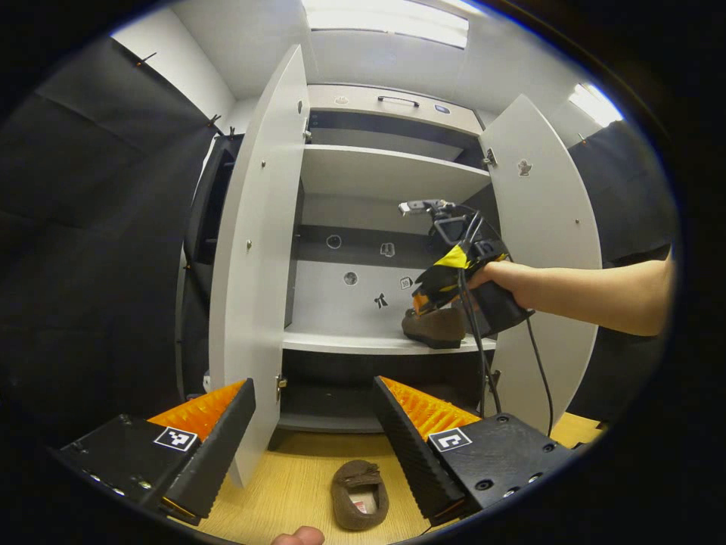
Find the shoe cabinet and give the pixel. (389, 178)
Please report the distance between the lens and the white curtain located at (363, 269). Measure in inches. not in view
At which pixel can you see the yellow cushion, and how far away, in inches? yellow cushion not visible
